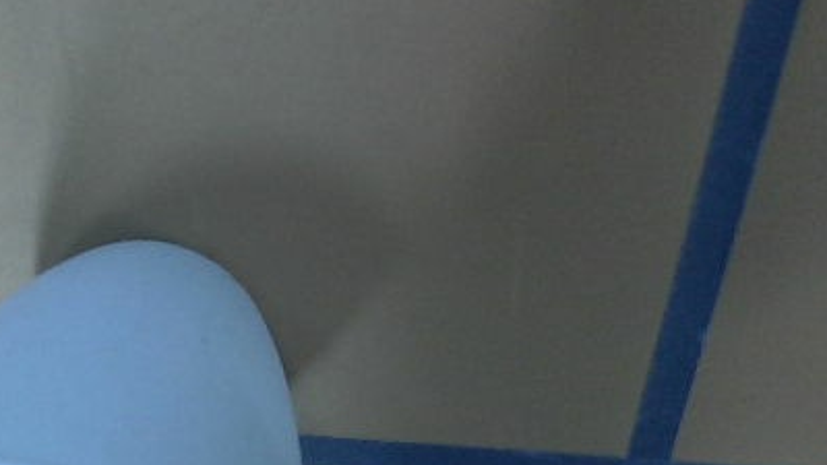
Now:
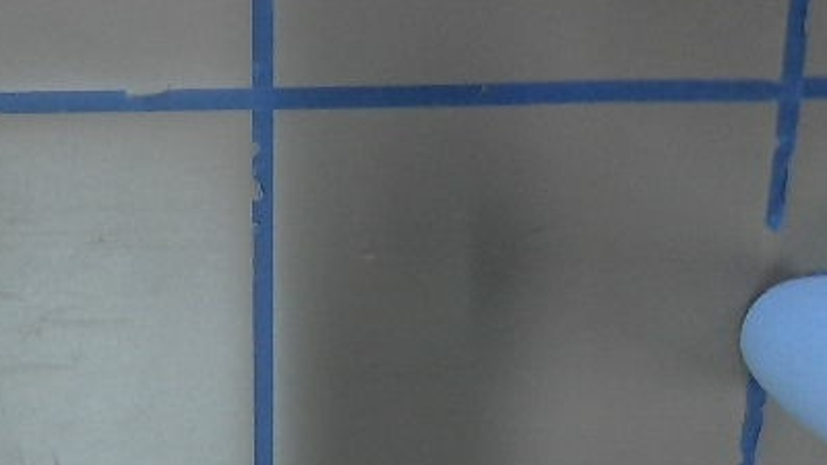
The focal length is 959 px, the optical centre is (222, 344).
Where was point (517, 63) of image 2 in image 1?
out of view
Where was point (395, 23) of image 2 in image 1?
out of view
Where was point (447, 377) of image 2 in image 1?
out of view
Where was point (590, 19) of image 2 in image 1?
out of view
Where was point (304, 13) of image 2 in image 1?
out of view
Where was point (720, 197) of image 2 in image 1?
out of view
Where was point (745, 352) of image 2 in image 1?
out of view
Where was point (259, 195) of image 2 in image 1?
out of view
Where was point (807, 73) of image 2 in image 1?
out of view
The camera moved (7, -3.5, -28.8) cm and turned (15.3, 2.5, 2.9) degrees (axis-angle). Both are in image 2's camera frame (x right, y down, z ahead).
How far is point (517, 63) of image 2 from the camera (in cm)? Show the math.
In image 1: out of view, so can't triangulate
Depth ≈ 43.8 cm
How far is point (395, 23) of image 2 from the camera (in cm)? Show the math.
In image 1: out of view, so can't triangulate
Depth ≈ 43.6 cm
